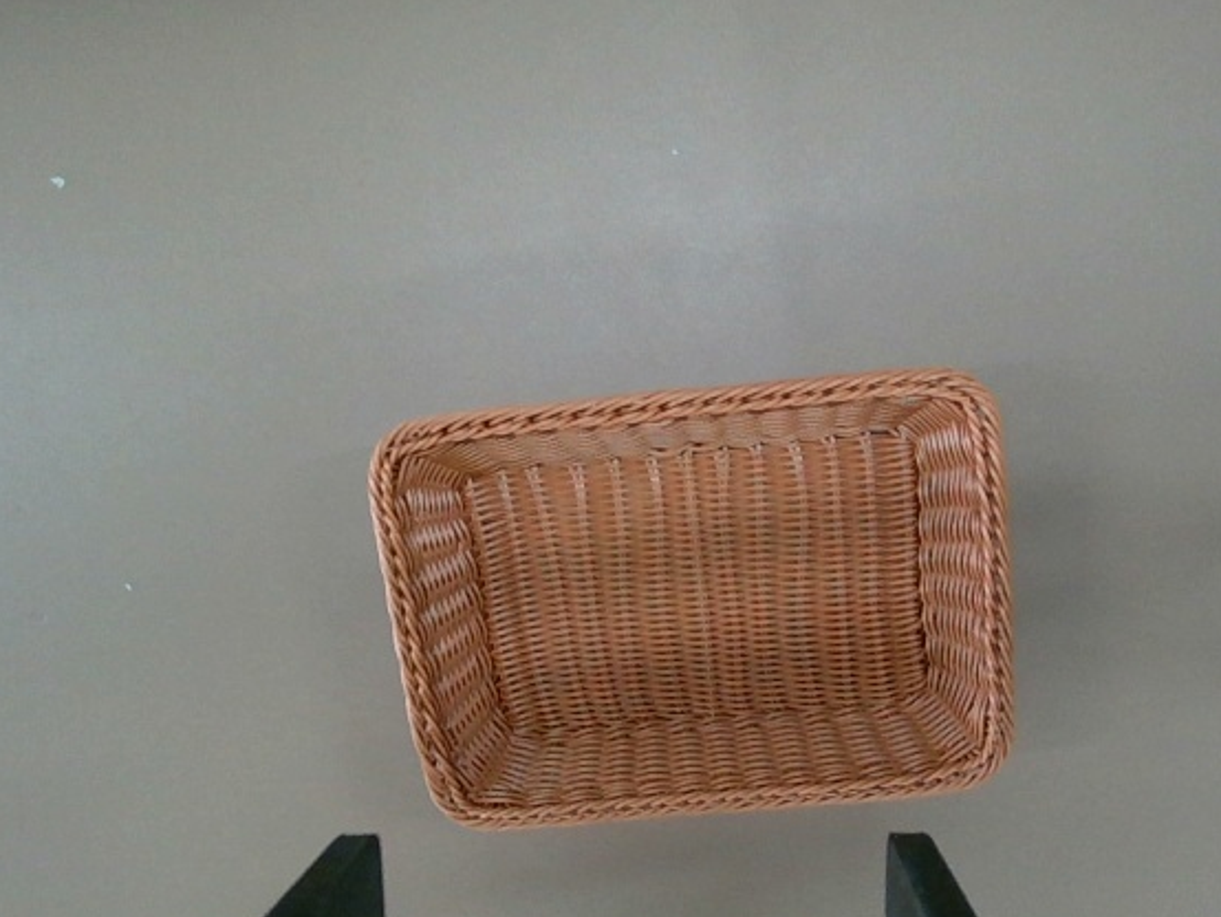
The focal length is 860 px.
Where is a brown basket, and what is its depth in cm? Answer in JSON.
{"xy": [724, 598], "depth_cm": 53.1}
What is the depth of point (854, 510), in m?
0.519
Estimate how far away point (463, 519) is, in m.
0.519
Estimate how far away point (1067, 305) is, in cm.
49.7
